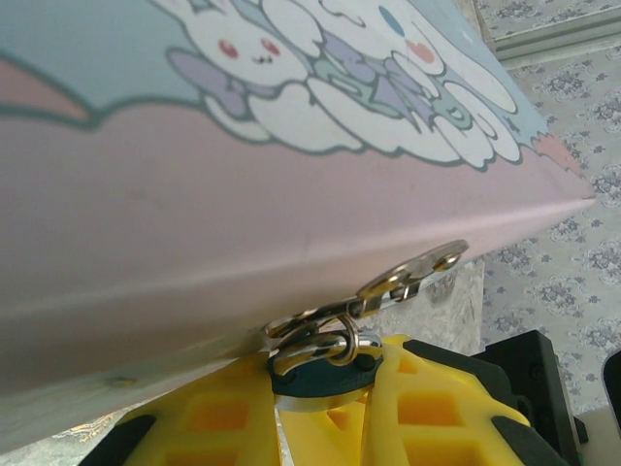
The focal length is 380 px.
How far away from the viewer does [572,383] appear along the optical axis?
22.52 inches

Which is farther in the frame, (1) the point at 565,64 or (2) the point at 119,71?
(1) the point at 565,64

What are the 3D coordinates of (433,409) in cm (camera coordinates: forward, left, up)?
(6.6, -2.1, -3.0)

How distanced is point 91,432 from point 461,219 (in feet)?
0.52

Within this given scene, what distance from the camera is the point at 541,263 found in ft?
2.02

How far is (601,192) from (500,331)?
26.9 centimetres

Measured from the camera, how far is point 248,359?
0.08 metres

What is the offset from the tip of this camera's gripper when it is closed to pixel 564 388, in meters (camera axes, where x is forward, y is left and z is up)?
(0.046, -0.091, -0.022)

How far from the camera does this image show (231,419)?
65 mm

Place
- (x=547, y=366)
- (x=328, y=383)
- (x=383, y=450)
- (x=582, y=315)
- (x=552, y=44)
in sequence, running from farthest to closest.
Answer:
(x=552, y=44), (x=582, y=315), (x=547, y=366), (x=328, y=383), (x=383, y=450)

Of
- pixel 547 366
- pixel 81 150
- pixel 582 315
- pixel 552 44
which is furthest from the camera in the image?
pixel 552 44

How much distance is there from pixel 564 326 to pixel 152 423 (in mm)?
680

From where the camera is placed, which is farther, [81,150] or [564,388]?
[564,388]

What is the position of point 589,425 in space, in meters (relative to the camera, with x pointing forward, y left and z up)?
(0.135, -0.099, -0.069)

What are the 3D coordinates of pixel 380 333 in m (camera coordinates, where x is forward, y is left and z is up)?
(0.330, -0.057, -0.087)

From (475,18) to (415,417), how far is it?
60.9cm

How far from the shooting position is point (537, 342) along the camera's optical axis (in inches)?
5.62

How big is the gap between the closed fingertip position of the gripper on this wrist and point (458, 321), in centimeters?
46.0

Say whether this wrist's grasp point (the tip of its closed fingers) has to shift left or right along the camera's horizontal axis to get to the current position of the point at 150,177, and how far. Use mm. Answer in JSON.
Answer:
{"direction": "left", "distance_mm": 17}

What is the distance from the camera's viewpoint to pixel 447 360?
0.406 ft

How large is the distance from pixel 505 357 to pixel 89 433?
164mm

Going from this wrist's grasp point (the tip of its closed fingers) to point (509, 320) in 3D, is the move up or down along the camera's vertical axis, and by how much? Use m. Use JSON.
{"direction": "down", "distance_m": 0.111}

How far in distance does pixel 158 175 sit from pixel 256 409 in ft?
0.15

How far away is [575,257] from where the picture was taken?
589mm

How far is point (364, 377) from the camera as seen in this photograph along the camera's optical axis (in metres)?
0.08

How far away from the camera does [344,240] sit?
4.6 centimetres

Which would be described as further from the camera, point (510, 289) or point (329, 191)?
point (510, 289)
